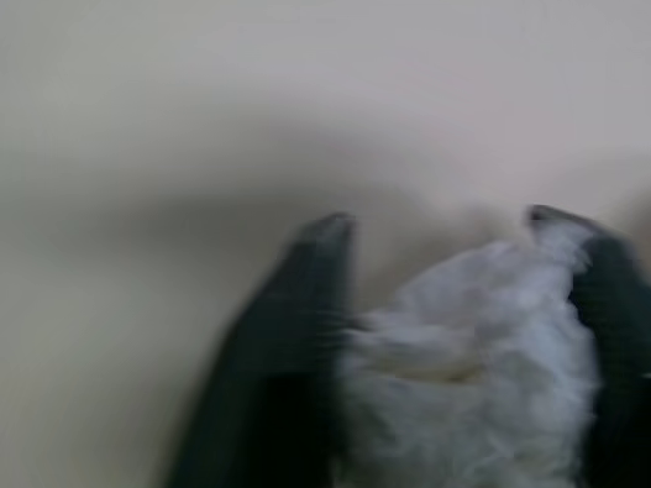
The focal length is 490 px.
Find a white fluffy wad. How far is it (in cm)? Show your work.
Position in the image: (471, 378)
Endpoints: (345, 360), (594, 360)
Size in pixels = 594 − 345 = 249 px
Actual size ≈ 3.4 cm
Distance from the camera = focal length × actual size / size in pixels = 490 × 3.4 / 249 = 6.7 cm
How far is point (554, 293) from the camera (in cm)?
7.0
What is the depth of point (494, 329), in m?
0.067
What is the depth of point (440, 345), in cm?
6.9
